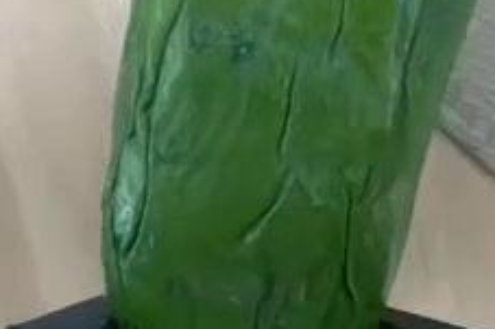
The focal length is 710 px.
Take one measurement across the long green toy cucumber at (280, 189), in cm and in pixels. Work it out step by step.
Real size ~ 3.5 cm
Edges: (115, 139), (405, 227)
Size in pixels = sqrt((405 - 115)**2 + (227 - 139)**2) = 303 px
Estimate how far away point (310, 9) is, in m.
0.073
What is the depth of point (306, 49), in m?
0.074
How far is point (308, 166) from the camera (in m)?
0.077
